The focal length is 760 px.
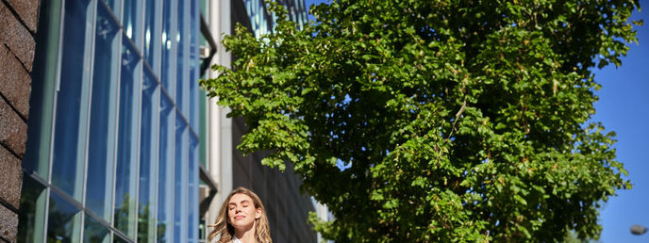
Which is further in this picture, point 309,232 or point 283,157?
point 309,232

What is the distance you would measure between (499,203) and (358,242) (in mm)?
2646

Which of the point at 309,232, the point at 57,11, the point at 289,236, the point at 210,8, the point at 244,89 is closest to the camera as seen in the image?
the point at 57,11

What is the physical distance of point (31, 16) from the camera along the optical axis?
594cm

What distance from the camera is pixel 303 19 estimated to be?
49532 mm

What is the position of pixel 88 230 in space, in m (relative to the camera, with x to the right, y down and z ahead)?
(-2.84, 1.31, 9.13)

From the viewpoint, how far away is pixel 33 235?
7422mm

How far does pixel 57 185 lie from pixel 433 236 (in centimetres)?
596

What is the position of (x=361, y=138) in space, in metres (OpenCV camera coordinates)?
(0.63, 0.29, 12.85)

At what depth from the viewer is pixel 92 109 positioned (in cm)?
939

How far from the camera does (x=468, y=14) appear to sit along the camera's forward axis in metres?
12.8

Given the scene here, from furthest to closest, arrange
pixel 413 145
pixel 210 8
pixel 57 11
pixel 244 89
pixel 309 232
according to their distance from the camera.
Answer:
pixel 309 232 > pixel 210 8 > pixel 244 89 > pixel 413 145 > pixel 57 11

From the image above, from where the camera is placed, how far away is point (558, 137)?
13.1m

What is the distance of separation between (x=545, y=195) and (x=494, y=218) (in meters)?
1.27

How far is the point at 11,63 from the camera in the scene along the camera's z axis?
5.48 m

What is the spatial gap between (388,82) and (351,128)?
1.71 m

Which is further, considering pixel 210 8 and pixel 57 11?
pixel 210 8

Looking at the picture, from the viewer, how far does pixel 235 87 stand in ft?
42.1

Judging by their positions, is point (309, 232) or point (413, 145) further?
point (309, 232)

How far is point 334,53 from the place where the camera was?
462 inches

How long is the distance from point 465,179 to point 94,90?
5.43m

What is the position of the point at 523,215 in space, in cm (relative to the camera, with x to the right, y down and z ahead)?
(319, 151, 1225)

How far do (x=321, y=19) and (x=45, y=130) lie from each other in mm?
6998
